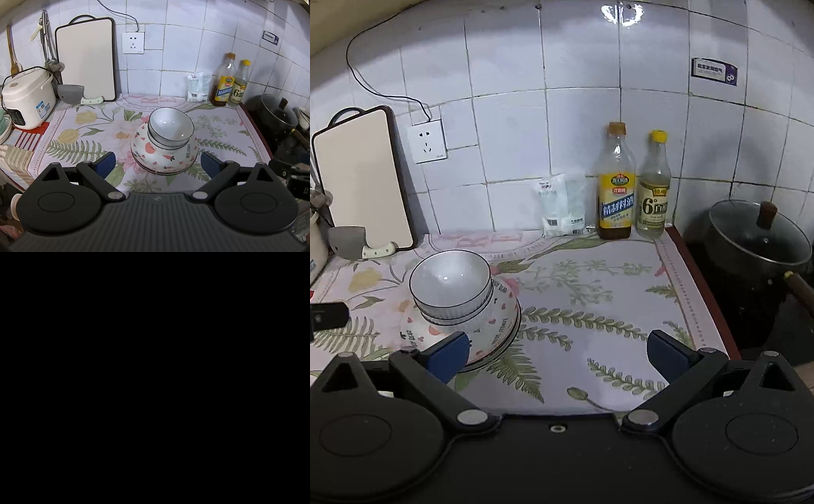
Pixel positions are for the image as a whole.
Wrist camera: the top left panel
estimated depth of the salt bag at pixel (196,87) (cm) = 60.9
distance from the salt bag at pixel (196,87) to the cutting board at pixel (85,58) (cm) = 49.0
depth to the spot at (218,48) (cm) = 52.5
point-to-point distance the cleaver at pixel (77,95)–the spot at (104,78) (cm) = 15.3
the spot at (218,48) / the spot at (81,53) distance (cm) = 57.2
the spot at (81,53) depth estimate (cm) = 49.4
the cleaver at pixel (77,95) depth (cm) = 58.6
